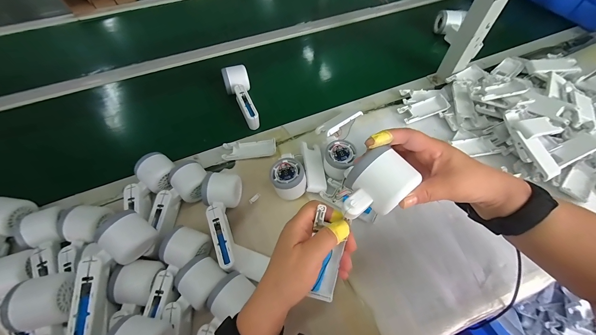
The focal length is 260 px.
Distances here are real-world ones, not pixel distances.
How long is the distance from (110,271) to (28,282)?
7.9 centimetres

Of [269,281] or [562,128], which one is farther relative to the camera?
[562,128]

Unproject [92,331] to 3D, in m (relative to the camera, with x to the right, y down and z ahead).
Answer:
(-0.238, 0.190, 0.296)

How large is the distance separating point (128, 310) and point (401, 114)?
1.905ft

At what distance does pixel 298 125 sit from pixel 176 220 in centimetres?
30.1

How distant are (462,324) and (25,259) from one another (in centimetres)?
62.4

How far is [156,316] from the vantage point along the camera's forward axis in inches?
12.68

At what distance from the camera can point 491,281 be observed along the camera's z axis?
1.260 feet

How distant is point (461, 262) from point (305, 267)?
0.306m

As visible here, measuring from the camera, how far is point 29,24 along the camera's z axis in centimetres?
73.1

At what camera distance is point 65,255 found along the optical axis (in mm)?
366

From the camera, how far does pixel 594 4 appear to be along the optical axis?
67.9 cm

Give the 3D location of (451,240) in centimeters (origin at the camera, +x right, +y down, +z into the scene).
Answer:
(25.3, 12.1, 42.2)

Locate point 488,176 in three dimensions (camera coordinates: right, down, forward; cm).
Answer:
(19.6, 0.9, 26.4)

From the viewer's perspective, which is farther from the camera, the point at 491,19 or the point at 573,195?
the point at 491,19

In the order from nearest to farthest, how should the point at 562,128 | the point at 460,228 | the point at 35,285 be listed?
the point at 35,285 < the point at 460,228 < the point at 562,128

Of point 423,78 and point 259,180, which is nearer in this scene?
point 259,180

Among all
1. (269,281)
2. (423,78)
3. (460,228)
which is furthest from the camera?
(423,78)

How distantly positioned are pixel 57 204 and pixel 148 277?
0.226 meters

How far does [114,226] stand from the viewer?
33.9 centimetres

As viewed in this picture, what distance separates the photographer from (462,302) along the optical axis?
1.213ft

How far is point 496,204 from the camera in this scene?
27.2 cm

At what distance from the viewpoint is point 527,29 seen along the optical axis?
86.8 cm
